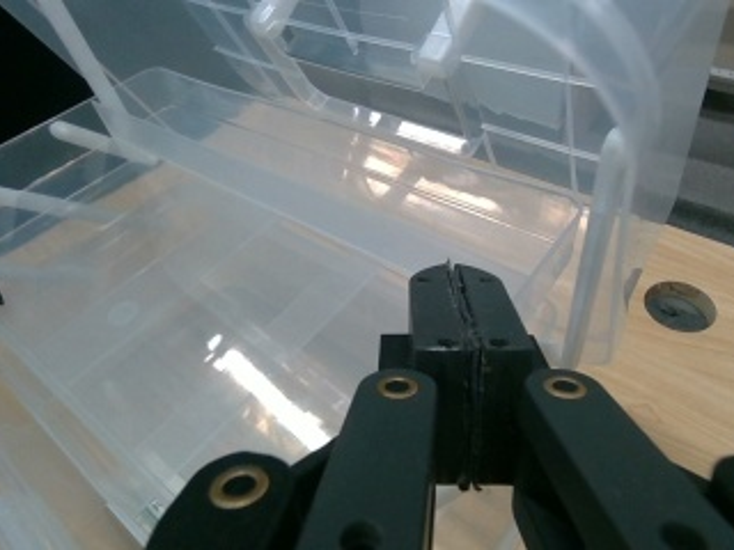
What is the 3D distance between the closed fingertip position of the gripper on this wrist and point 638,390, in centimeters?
27.0

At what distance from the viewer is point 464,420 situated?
8.5cm

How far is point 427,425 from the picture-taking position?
0.066m

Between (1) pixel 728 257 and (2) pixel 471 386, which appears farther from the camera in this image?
(1) pixel 728 257

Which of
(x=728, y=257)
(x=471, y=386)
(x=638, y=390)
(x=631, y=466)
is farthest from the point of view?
(x=728, y=257)

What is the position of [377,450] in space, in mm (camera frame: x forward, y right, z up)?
(62, 1, -22)

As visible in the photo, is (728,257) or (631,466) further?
(728,257)

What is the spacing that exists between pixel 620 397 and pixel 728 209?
121.6cm

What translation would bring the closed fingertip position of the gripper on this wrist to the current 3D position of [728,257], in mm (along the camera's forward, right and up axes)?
(267, 274, 20)

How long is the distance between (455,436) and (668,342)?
0.320 metres

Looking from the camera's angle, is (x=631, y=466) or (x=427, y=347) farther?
(x=427, y=347)

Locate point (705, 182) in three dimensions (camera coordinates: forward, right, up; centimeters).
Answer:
(130.1, 93.9, 25.8)

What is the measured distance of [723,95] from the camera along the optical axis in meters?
1.569

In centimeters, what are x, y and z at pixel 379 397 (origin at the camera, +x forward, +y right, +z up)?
(7.3, 0.2, -1.8)

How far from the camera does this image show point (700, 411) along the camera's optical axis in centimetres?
29.7

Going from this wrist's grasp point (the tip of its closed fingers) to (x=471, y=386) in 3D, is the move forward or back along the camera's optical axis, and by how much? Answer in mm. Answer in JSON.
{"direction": "back", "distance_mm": 27}

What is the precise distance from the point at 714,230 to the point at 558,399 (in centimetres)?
140.0

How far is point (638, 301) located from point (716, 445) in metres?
0.117

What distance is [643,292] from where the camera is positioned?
36.9 cm

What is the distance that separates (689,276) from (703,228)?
1.016 meters

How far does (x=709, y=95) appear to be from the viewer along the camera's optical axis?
1583 millimetres

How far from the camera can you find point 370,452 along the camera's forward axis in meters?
0.061

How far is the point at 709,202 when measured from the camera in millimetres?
1244

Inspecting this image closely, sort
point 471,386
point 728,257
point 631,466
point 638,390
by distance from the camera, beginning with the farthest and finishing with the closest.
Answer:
point 728,257 → point 638,390 → point 471,386 → point 631,466

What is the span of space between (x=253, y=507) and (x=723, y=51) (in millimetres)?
1435

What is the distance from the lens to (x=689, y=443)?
286 mm
